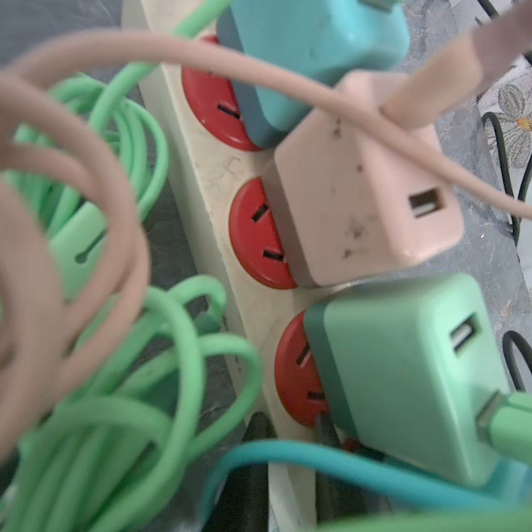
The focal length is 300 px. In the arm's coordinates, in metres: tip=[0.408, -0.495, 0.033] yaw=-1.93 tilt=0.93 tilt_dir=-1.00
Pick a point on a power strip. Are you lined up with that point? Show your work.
Power strip: pixel (212, 169)
Where the gripper would land, going straight down: (294, 431)
Gap right in the image ≈ -0.034 m
Gap up in the image ≈ 0.073 m
Image right, in the arm's axes = (cos(yaw), sin(yaw)) = (cos(-1.93), sin(-1.93)) = (-0.352, -0.936)
Image up, in the arm's axes = (-sin(yaw), cos(yaw)) = (0.936, -0.352)
Move = gap right · image right + gap up · image up = -0.034 · (-0.352, -0.936) + 0.073 · (0.936, -0.352) = (0.080, 0.006) m
Goal = tip + move = (0.408, -0.495) + (0.080, 0.006) = (0.488, -0.489) m
Distance to move = √(0.080² + 0.006²) = 0.080 m
Lined up (within 0.02 m)? 0.080 ≥ 0.02, so no
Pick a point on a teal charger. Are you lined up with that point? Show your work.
Teal charger: pixel (321, 39)
Where the gripper would land, going straight down: (294, 431)
Gap right in the image ≈ -0.024 m (measured parallel to the ground, though from here the point appears right of the landing spot)
Gap up in the image ≈ 0.092 m
Image right, in the arm's axes = (cos(yaw), sin(yaw)) = (cos(-1.93), sin(-1.93)) = (-0.352, -0.936)
Image up, in the arm's axes = (-sin(yaw), cos(yaw)) = (0.936, -0.352)
Move = gap right · image right + gap up · image up = -0.024 · (-0.352, -0.936) + 0.092 · (0.936, -0.352) = (0.095, -0.010) m
Goal = tip + move = (0.408, -0.495) + (0.095, -0.010) = (0.503, -0.505) m
Distance to move = √(0.095² + (-0.010)²) = 0.096 m
Lined up (within 0.02 m)? 0.096 ≥ 0.02, so no
